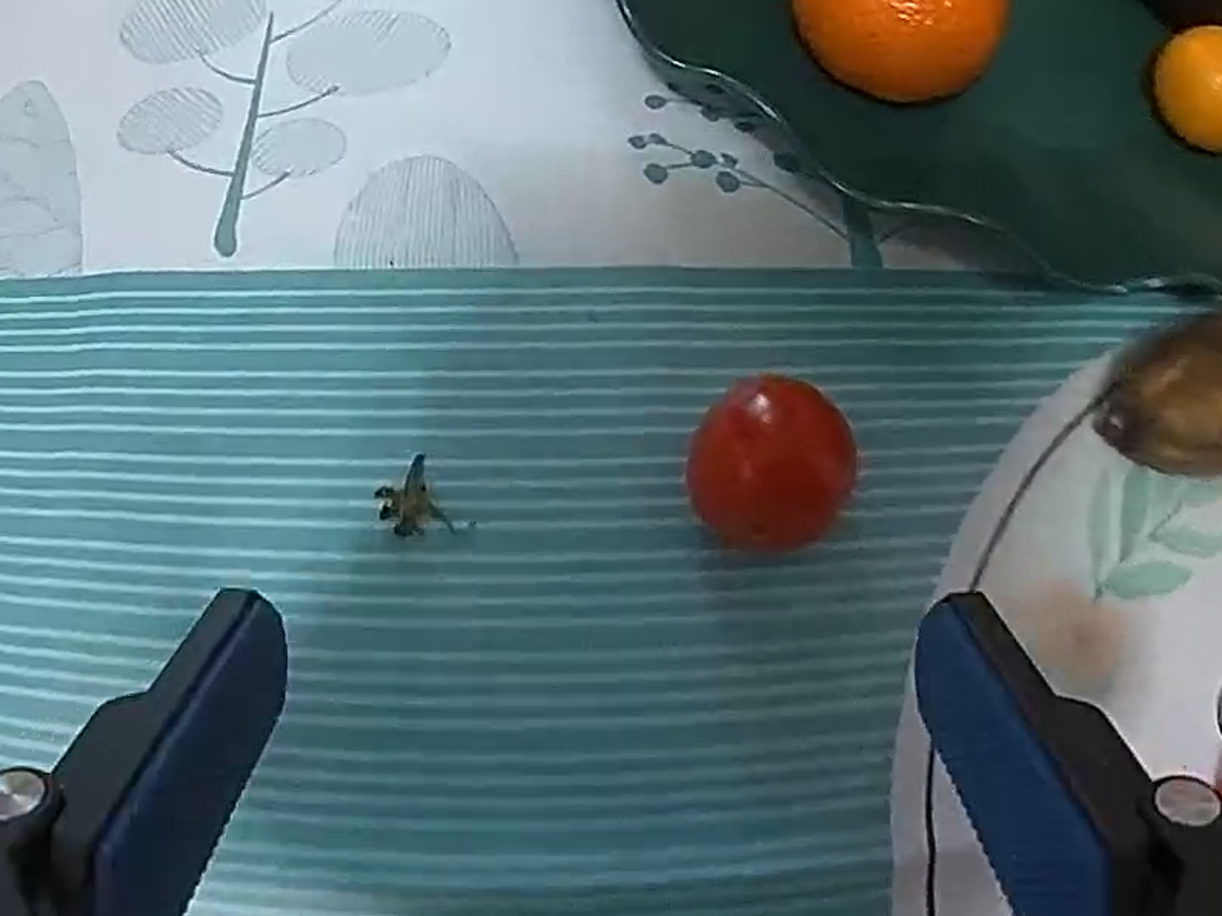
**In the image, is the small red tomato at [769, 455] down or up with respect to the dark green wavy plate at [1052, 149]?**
down

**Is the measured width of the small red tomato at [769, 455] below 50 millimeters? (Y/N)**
Y

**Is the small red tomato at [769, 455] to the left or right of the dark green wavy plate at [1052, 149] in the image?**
left

